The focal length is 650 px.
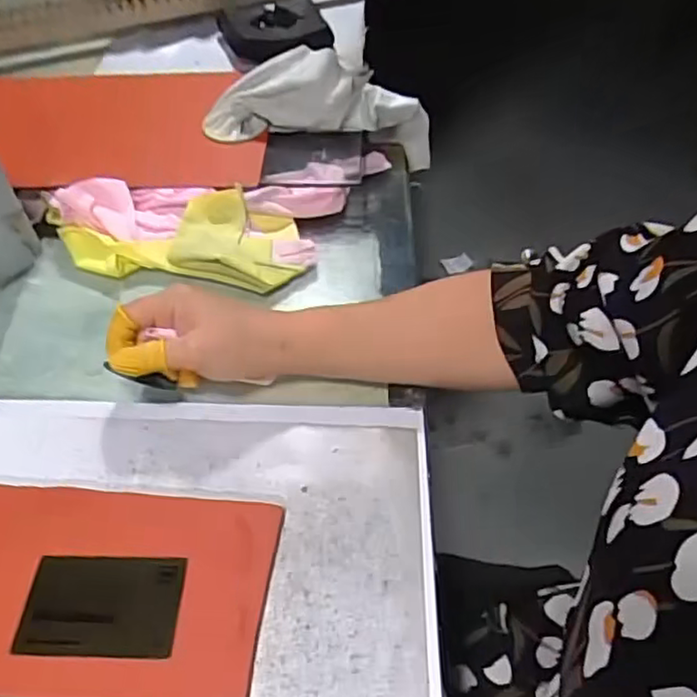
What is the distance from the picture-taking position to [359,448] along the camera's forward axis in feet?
1.376

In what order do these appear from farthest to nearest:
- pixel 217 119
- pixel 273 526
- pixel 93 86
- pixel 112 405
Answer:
pixel 93 86
pixel 217 119
pixel 112 405
pixel 273 526

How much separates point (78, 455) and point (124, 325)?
90 millimetres

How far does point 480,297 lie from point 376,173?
10.15 inches

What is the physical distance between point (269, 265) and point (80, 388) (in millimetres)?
175

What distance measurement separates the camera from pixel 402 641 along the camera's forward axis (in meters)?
0.341

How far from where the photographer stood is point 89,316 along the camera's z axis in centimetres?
51.0

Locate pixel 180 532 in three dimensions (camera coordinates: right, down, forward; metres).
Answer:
(-0.097, 0.105, 0.371)

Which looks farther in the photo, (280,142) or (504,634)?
(280,142)

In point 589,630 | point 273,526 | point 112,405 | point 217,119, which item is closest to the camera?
point 589,630

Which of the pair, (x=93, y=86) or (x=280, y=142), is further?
(x=93, y=86)

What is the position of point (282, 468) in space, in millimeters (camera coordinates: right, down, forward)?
(-42, 75, 409)

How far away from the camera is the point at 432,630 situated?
345 millimetres

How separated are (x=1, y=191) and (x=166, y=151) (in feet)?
1.258

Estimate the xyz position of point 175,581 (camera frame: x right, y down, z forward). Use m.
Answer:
(-0.095, 0.127, 0.355)

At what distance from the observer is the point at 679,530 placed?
0.704 ft

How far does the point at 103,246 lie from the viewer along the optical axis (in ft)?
1.761

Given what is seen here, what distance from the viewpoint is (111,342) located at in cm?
42.0

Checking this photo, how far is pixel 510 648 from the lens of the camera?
46.6 centimetres

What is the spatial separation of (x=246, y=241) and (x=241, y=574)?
0.932 feet

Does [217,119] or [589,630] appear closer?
[589,630]

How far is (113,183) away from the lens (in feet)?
1.877

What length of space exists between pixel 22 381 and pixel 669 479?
0.421 metres
